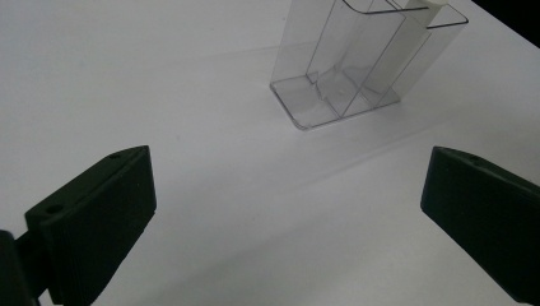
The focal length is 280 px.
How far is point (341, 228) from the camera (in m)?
0.183
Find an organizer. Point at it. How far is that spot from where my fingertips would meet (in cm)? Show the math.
Where the fingertips would meet: pixel (295, 169), depth ~ 11.2 cm
Organizer: pixel (357, 65), depth ~ 18.0 cm
Ahead = object depth - fingertip depth = 18.0 - 11.2 = 6.8 cm
Right of the fingertips ~ 4.7 cm
Down from the fingertips ~ -6.4 cm
Total distance = sqrt(ahead**2 + right**2 + down**2) = sqrt(6.8**2 + 4.7**2 + (-6.4)**2) = 10.5 cm
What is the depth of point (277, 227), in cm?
17.4
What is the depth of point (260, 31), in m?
0.290
